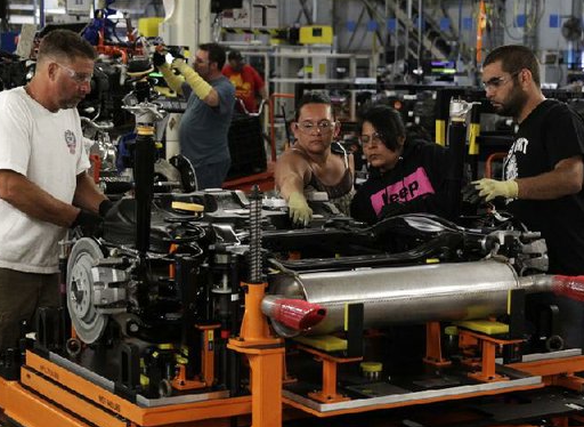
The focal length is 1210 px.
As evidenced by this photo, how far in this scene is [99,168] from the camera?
23.6 feet

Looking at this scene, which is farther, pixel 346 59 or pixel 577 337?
pixel 346 59

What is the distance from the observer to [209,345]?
3.83 metres

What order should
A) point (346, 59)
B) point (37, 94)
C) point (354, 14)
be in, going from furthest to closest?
point (354, 14) > point (346, 59) > point (37, 94)

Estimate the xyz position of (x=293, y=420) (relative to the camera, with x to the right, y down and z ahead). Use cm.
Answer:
(1, 69, 399)

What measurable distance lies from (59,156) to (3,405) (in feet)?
3.24

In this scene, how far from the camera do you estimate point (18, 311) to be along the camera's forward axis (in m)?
4.79

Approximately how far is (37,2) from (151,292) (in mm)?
9651

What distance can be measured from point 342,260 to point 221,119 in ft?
18.5

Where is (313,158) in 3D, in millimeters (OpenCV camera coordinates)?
(94, -248, 5441)

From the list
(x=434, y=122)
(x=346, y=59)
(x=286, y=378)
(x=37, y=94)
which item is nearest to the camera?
(x=286, y=378)

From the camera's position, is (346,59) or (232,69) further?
(346,59)

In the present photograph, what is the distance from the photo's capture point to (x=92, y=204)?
4.90 metres

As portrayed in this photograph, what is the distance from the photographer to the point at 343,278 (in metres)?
3.74

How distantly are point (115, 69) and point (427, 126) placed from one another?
537cm

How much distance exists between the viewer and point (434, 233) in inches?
167

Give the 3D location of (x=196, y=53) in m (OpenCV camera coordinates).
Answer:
(-0.75, -1.27, 9.57)

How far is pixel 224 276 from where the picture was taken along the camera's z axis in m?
3.75

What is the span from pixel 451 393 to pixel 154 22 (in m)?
7.24

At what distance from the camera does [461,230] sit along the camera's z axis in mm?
4253

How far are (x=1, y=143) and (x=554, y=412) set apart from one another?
221 centimetres

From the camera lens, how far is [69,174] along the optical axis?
15.7 ft
